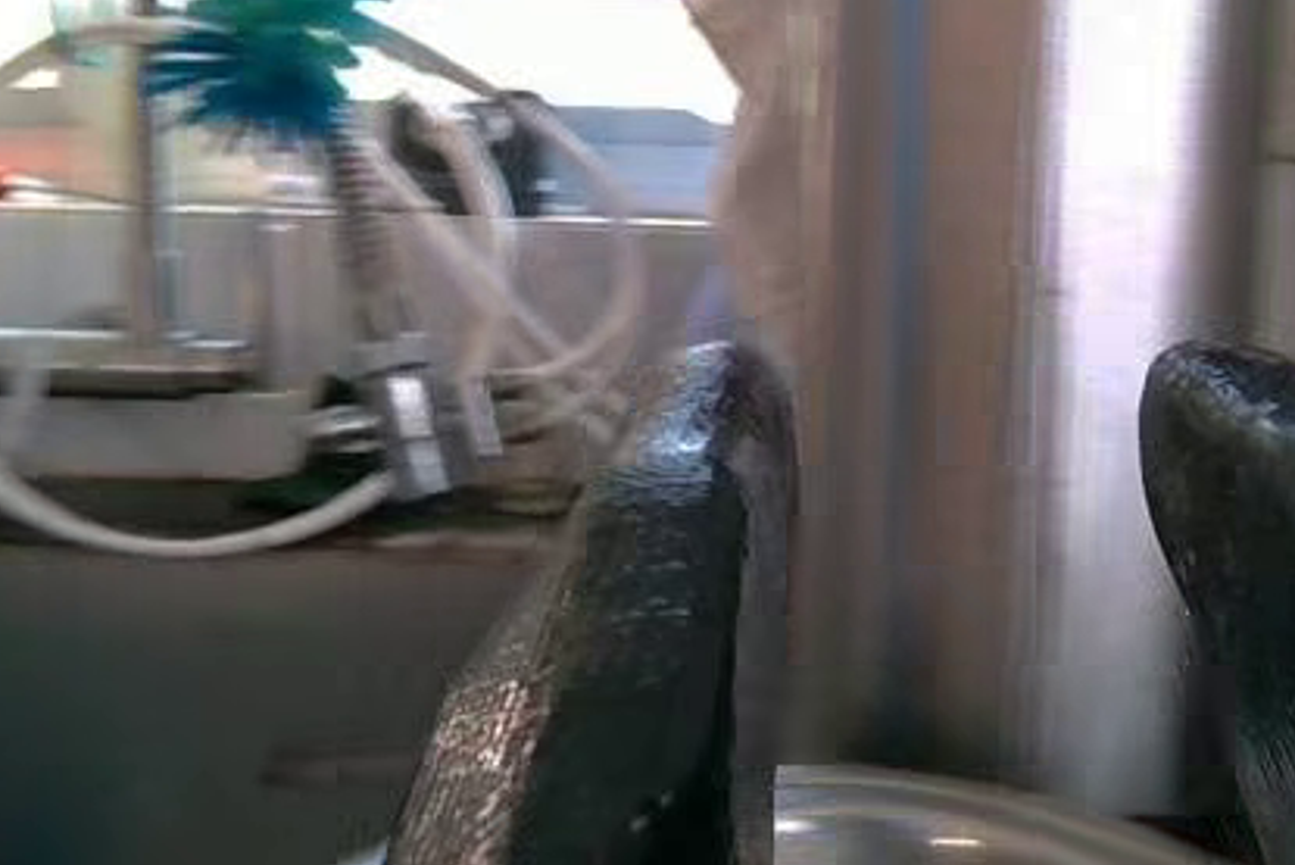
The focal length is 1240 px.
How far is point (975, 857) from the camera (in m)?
0.202
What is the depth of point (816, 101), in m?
0.308
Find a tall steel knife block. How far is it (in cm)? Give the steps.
Location: (1034, 135)
Opposite edges: (812, 293), (1248, 321)
Span in the image = √((1248 - 812)² + (321 - 293)²) = 437 px
True span ≈ 11.2 cm
Distance from the camera = focal length · true span / span in the image = 1240 · 11.2 / 437 = 31.8 cm
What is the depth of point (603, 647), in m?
0.061
